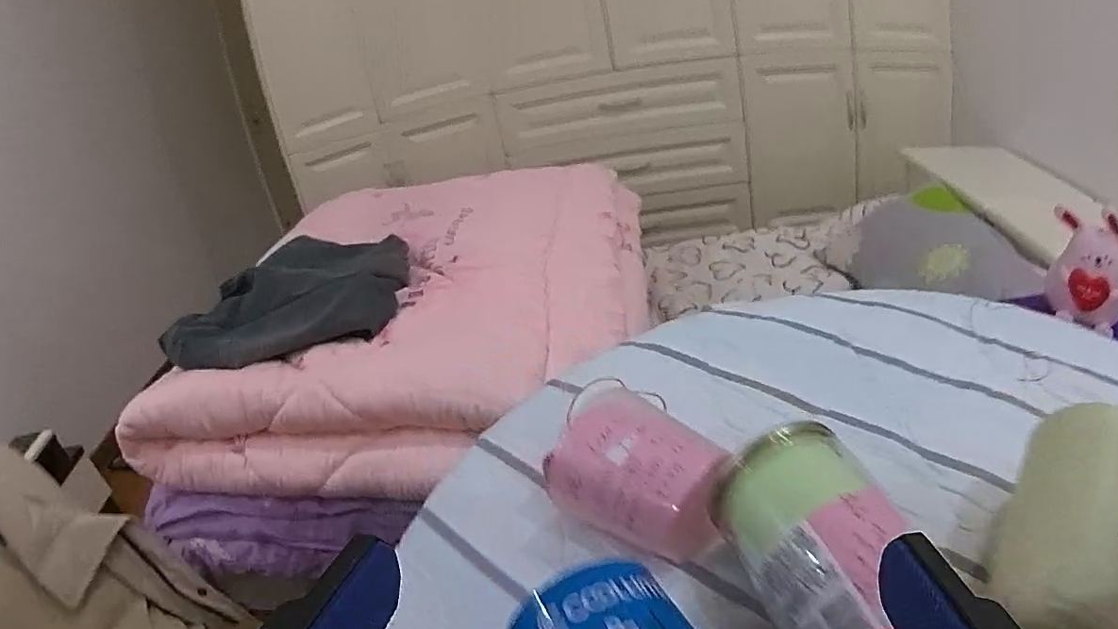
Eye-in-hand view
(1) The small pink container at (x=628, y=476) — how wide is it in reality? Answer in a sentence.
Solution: My estimate is 75 mm.
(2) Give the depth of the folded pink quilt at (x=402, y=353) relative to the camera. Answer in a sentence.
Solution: That's 766 mm.
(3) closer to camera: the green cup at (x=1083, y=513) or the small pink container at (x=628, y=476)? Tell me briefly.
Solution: The green cup, by the look of it.
